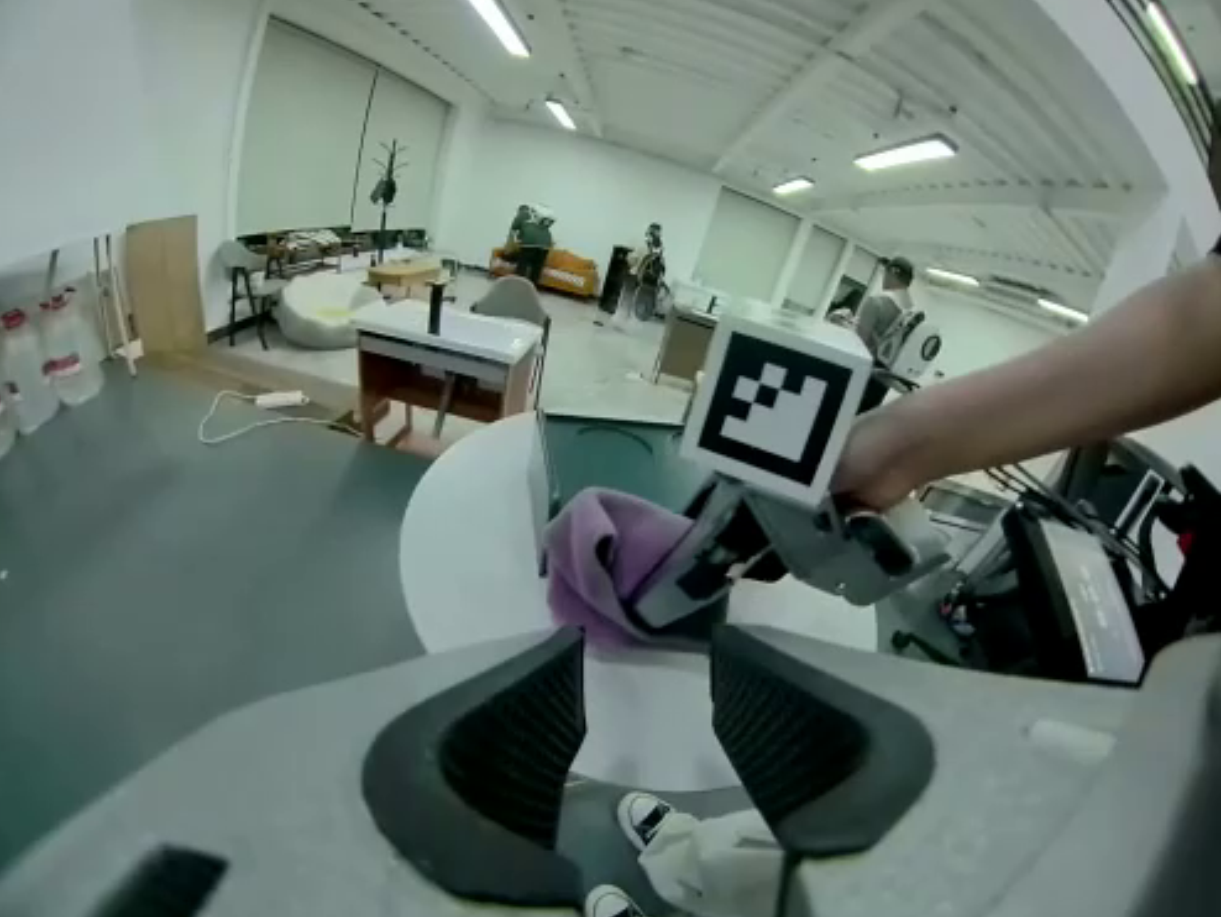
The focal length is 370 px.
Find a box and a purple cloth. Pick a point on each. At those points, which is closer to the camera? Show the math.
Box: at (782, 386), depth ~ 14.6 cm
Purple cloth: at (606, 540), depth ~ 21.4 cm
Depths: 14.6 < 21.4
Answer: box
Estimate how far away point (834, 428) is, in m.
0.142
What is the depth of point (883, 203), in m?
3.739
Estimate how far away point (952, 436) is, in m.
0.151
